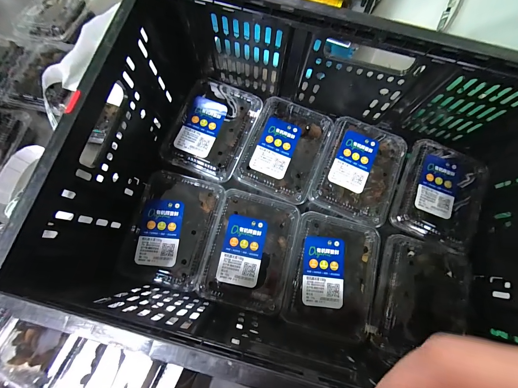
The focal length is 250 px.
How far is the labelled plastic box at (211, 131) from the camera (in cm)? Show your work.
Endpoints: (230, 85), (190, 171)
Real size ≈ 16.8 cm
Size in the image = √((230 − 190)² + (171 − 85)²) = 95 px
Depth = focal length × real size ÷ size in the image = 250 × 16.8 ÷ 95 = 44.2 cm
